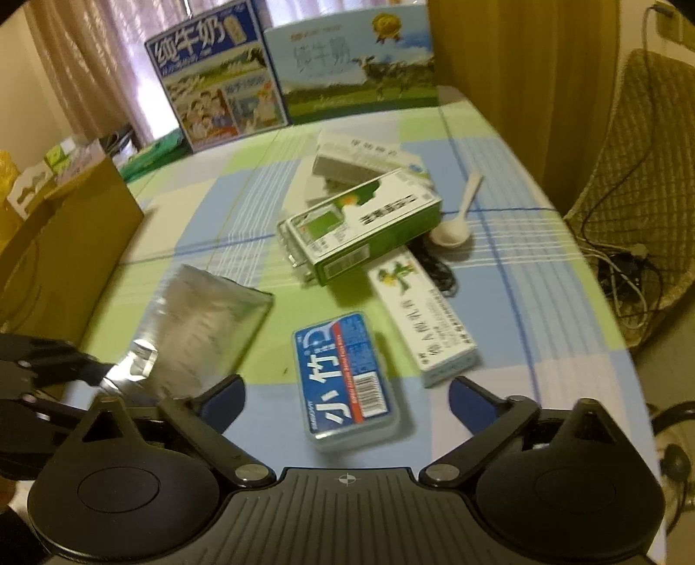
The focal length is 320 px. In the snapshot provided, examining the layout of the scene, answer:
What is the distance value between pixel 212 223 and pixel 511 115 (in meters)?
0.70

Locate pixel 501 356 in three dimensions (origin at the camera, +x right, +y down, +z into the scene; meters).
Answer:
(0.113, 0.040, 0.214)

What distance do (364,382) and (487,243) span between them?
18.6 centimetres

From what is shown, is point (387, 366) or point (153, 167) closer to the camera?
point (387, 366)

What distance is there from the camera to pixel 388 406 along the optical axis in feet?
0.57

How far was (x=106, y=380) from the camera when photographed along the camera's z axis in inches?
7.20

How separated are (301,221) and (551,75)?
2.429 ft

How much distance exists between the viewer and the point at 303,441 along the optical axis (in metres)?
0.20

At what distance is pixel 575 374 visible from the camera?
190mm

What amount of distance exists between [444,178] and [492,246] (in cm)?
12.5

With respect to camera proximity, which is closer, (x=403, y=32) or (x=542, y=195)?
(x=542, y=195)

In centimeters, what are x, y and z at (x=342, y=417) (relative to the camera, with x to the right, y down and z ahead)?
(-0.2, 6.6, 17.6)

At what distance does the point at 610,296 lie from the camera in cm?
53.5

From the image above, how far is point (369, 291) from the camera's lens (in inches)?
10.85

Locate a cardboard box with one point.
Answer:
(65, 244)

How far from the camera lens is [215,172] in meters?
0.49

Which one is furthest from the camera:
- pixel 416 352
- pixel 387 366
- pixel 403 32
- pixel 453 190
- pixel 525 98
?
pixel 525 98

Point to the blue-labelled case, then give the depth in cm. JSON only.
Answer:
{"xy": [345, 374], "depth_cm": 19.2}

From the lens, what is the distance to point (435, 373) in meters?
0.20
